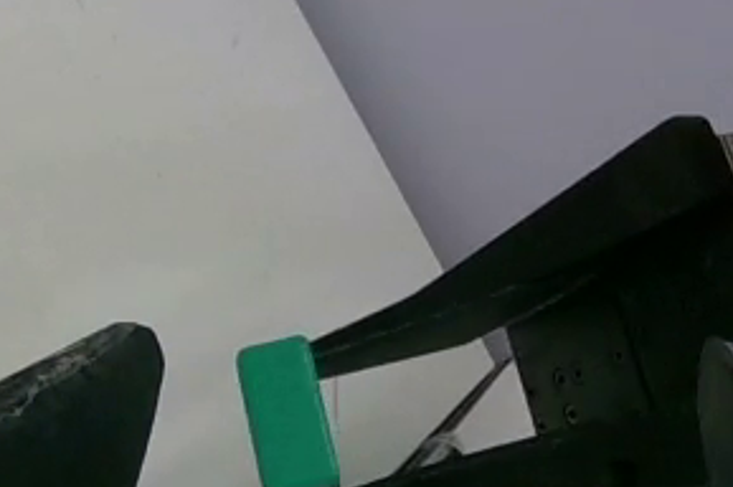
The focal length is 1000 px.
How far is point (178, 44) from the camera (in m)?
0.702
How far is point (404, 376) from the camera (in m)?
0.759
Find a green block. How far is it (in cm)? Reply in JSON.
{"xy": [290, 427], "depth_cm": 20.6}
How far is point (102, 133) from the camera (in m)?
0.598
